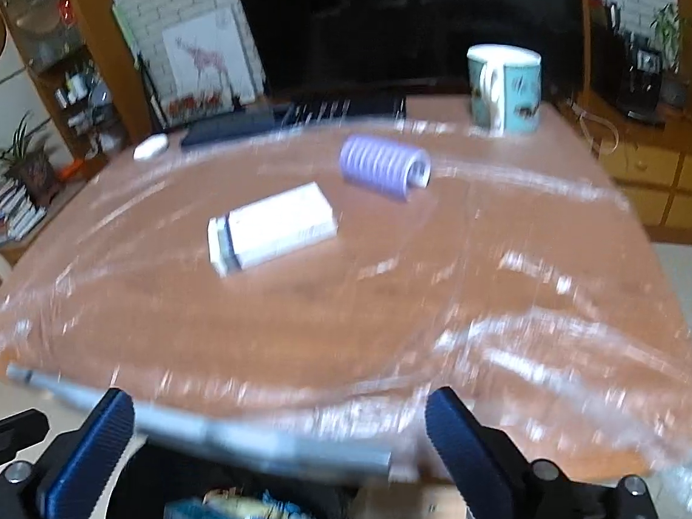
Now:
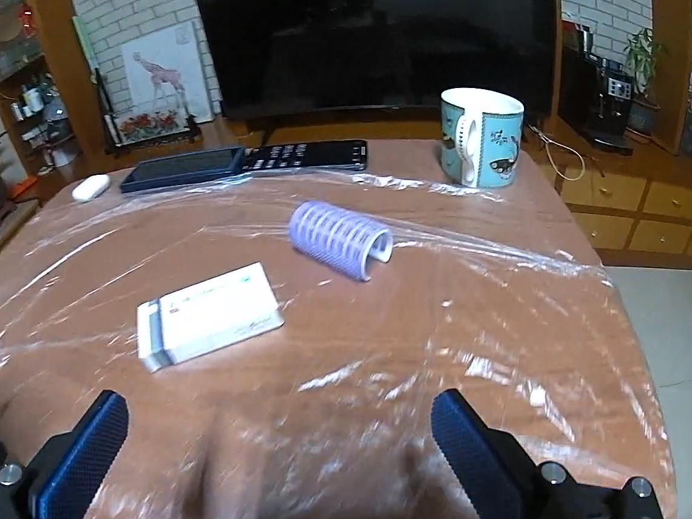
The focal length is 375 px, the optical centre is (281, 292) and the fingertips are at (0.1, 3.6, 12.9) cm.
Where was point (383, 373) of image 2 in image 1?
[428, 262]
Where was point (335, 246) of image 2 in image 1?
[380, 171]
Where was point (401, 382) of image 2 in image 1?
[443, 269]
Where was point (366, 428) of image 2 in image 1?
[414, 305]
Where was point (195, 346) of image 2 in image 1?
[261, 250]
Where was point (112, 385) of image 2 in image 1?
[179, 293]
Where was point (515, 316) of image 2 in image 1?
[540, 224]
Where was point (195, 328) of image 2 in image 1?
[260, 234]
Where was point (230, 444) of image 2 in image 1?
[295, 322]
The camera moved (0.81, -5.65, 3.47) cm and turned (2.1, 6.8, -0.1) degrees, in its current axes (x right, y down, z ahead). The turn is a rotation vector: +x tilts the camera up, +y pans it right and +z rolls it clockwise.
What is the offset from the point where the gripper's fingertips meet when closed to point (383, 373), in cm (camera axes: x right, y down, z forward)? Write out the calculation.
Same point in image 1: (428, 262)
Lens distortion: small
Without the rotation = (428, 262) rotated by (-2.1, -6.8, 0.1) degrees = (378, 277)
Shift in y = 277 - 373 = -96 px
Pixels from centre = 277 - 292 = -15 px
Depth = (focal length * move down - pixels from centre * move ahead) / shift = (375 * (-5.65) - (-15) * 3.47) / (-96) = (-2118.75 - (-52.05)) / (-96) = -2066.7 / (-96) = 21.5 cm
Right of the camera ~ 6.1 cm
Down from the camera ~ 4.8 cm
From the fingertips = (right, down, depth) - fingertips = (6.1, 4.8, 21.5) - (0.1, 3.6, 12.9) = (6.0, 1.2, 8.6) cm
Is that point where the fingertips would close? no
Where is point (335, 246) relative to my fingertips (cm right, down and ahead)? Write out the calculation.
Same point in image 1: (380, 171)
Lens distortion: too large to triangulate
Depth by eye ~ 25.8 cm
Right of the camera = (x - centre x) * depth / focal length = (335 - 281) * 25.8 / 375 = 3.7 cm
Down from the camera = (y - centre y) * depth / focal length = (246 - 292) * 25.8 / 375 = -3.2 cm
From the fingertips = (right, down, depth) - fingertips = (3.7, -3.2, 25.8) - (0.1, 3.6, 12.9) = (3.6, -6.8, 12.9) cm
Is that point where the fingertips would close? no
